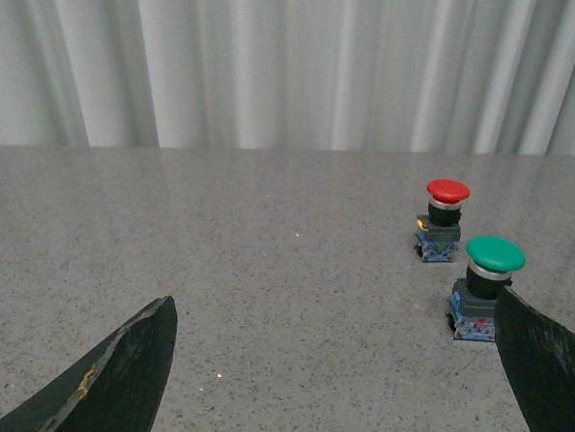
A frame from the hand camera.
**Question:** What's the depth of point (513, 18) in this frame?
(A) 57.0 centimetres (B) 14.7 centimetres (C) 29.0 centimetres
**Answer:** A

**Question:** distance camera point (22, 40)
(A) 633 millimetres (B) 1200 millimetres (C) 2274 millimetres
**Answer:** A

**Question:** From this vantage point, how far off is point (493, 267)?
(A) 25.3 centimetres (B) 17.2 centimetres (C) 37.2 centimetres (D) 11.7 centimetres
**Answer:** A

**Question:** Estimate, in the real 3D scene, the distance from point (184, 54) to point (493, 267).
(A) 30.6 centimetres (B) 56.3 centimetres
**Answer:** B

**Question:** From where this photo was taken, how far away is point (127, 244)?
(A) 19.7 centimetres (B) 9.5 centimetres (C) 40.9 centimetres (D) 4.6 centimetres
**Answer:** C

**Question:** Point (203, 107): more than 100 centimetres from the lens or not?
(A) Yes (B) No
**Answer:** B

